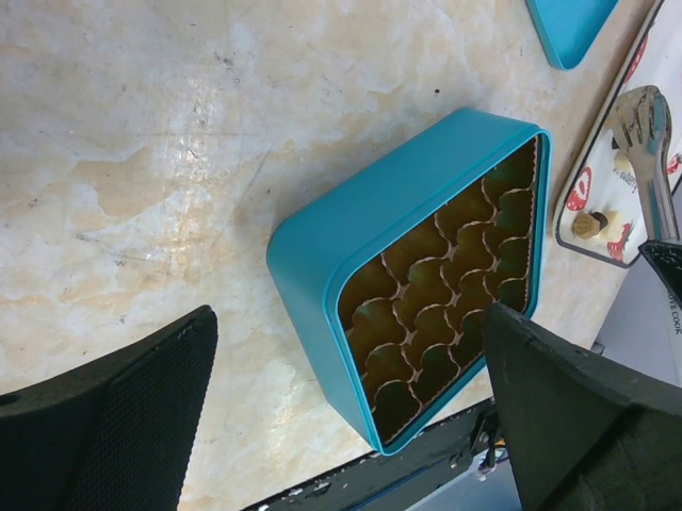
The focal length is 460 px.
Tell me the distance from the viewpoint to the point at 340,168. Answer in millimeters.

Close to 265 mm.

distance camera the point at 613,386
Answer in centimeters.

Its depth is about 8.0 cm.

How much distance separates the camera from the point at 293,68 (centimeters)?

Around 22.0 cm.

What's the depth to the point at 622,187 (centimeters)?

55.7 cm, roughly.

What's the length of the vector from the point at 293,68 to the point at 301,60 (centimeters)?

Close to 0.6 cm.

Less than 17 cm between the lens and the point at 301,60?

No

